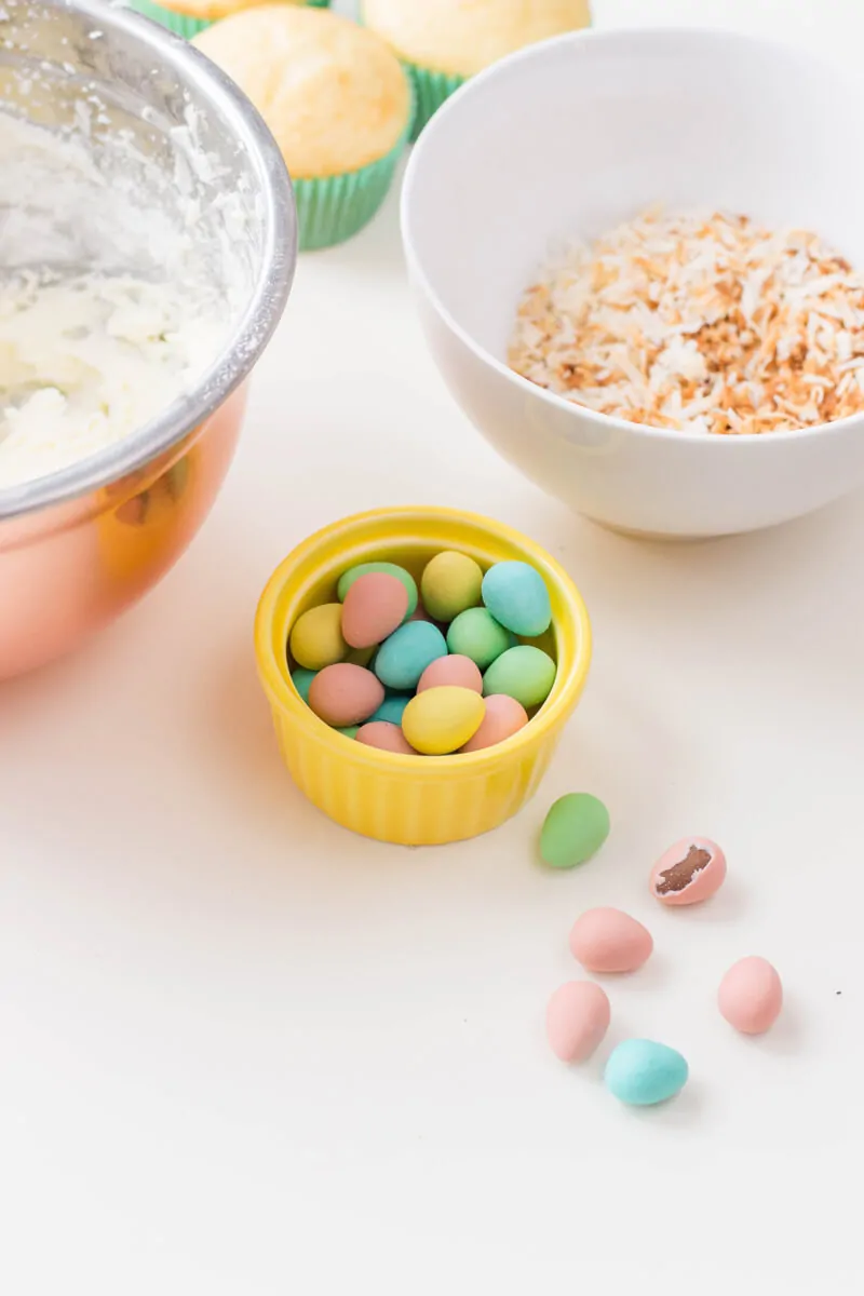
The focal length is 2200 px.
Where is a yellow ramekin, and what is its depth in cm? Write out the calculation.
Location: (410, 778)
Opposite edges: (388, 508), (436, 842)
Size in the image = √((436 - 388)² + (842 - 508)²) = 337 px
Real size ≈ 9.0 cm
Depth = focal length × real size / size in the image = 2200 × 9.0 / 337 = 58.8 cm
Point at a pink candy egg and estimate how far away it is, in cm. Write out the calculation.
Location: (577, 1020)
Opposite edges: (566, 1061), (586, 981)
Size in the image = √((586 - 566)² + (1061 - 981)²) = 82 px
Real size ≈ 2.0 cm
Depth = focal length × real size / size in the image = 2200 × 2.0 / 82 = 53.7 cm
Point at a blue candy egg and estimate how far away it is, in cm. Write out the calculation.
Location: (645, 1071)
Opposite edges: (605, 1075), (688, 1071)
Size in the image = √((688 - 605)² + (1075 - 1071)²) = 83 px
Real size ≈ 2.0 cm
Depth = focal length × real size / size in the image = 2200 × 2.0 / 83 = 53.0 cm
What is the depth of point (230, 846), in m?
0.591
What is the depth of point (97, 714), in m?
0.616
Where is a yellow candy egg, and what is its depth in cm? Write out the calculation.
Location: (442, 719)
Opposite edges: (406, 734), (483, 702)
Size in the image = √((483 - 406)² + (734 - 702)²) = 83 px
Real size ≈ 2.2 cm
Depth = focal length × real size / size in the image = 2200 × 2.2 / 83 = 58.3 cm
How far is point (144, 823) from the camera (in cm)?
59.4
